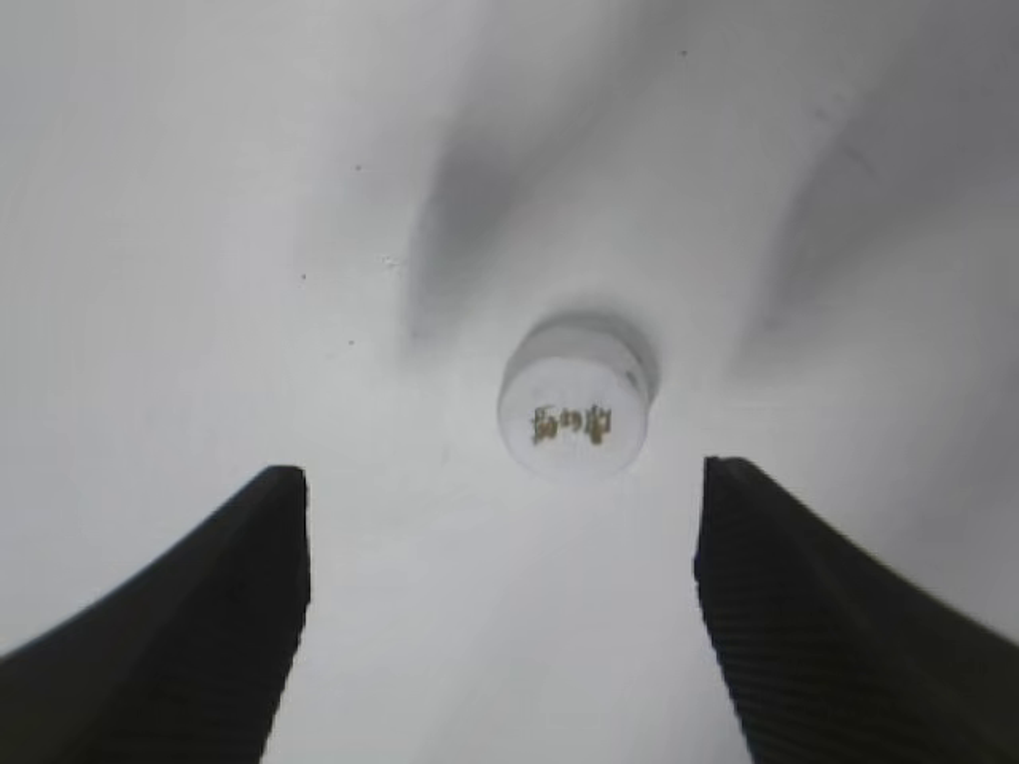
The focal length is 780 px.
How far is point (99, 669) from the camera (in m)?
0.069
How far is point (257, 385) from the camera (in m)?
0.166
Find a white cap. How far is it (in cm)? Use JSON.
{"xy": [575, 401], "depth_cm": 14.4}
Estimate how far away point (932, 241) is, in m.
0.136
